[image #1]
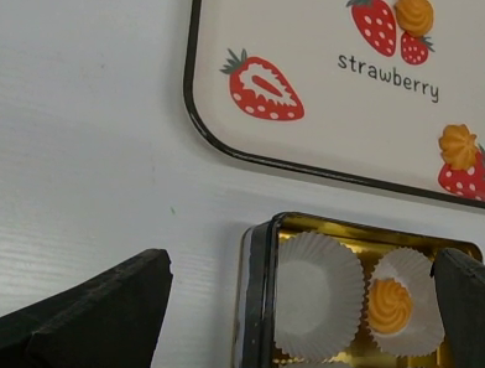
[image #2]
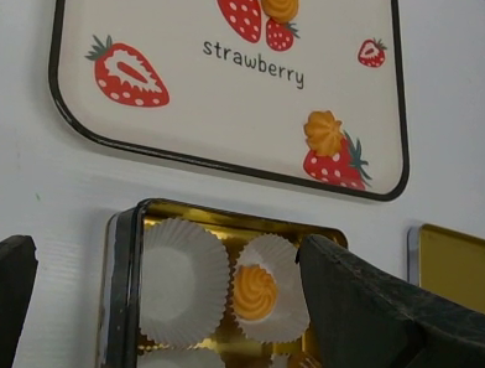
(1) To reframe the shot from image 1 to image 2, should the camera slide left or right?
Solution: right
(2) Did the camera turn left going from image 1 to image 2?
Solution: no
